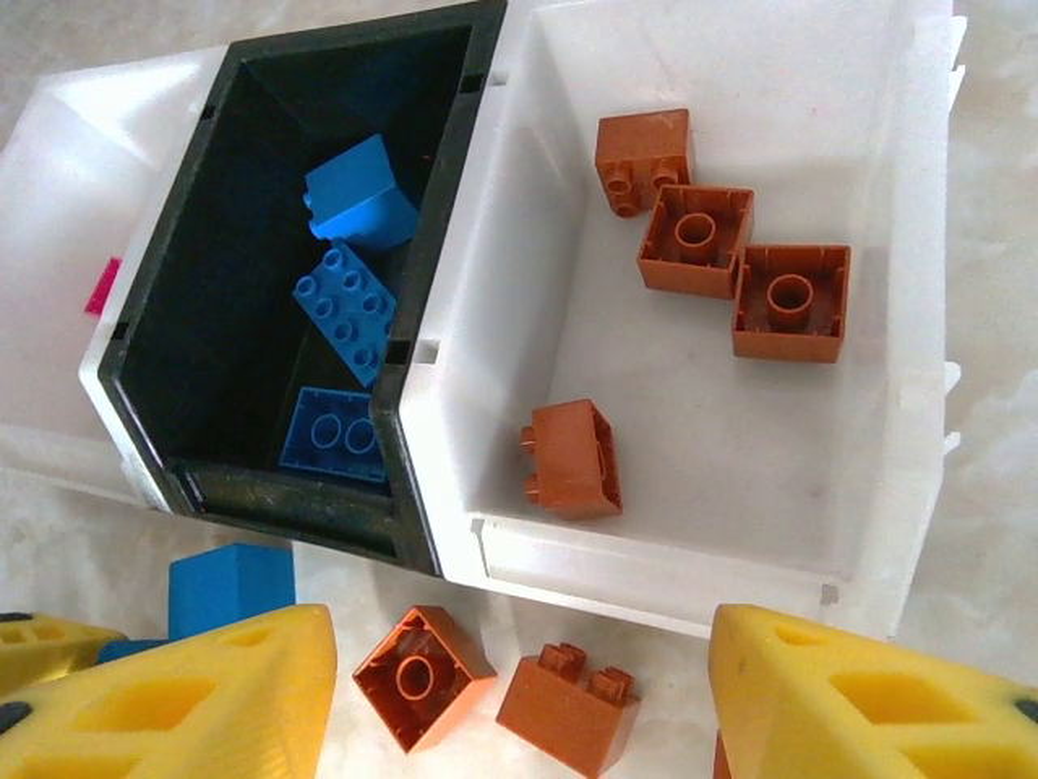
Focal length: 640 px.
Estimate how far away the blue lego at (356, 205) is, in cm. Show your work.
Actual size ≈ 4.2 cm
Opposite edges: (334, 158), (378, 250)
Apparent size = √((378 - 334)² + (250 - 158)²) = 102 px
Depth = focal length × actual size / apparent size = 640 × 4.2 / 102 = 26.4 cm
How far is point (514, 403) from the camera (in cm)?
20.7
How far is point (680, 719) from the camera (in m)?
0.190
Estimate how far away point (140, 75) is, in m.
0.267
